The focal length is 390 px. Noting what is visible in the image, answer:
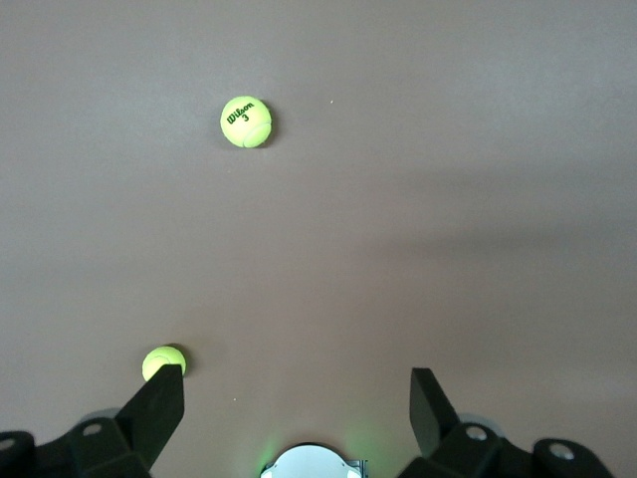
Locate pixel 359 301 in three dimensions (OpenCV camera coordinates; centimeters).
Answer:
(6.3, 9.5, 63.3)

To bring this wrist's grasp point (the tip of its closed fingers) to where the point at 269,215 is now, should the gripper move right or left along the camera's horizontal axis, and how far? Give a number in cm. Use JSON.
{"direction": "left", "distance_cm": 7.1}

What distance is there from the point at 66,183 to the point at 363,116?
46.7 centimetres

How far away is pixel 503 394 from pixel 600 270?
0.866 ft

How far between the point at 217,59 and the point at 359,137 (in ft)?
0.755

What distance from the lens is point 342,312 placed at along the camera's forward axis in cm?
63.9

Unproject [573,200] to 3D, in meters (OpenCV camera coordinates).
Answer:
(0.385, -0.065, 0.585)

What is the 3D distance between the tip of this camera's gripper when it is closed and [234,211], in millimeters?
466

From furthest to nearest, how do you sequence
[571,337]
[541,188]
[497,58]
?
1. [571,337]
2. [541,188]
3. [497,58]

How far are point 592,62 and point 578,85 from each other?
0.107 ft

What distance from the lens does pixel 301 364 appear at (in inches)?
26.21

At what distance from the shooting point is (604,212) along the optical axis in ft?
1.931

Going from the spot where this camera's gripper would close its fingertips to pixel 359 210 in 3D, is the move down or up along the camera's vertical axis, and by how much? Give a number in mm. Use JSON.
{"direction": "up", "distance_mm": 112}

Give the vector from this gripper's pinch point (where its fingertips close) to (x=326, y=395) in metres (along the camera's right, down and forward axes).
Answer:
(0.020, 0.208, 0.517)

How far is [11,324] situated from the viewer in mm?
655

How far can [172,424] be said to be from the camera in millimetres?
141

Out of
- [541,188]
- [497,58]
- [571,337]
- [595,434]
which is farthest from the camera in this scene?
[595,434]

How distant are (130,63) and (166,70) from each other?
5.2 centimetres

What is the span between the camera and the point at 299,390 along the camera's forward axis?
0.679m

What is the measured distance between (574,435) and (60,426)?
0.942 m

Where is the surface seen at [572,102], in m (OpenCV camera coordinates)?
(0.361, -0.203, 0.549)

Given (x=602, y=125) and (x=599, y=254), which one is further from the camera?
(x=599, y=254)

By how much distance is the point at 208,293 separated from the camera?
63.5 centimetres

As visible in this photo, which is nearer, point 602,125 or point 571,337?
point 602,125

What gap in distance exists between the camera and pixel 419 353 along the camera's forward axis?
2.150ft

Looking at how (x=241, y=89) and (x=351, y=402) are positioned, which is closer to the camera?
(x=241, y=89)

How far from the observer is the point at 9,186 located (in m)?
0.595
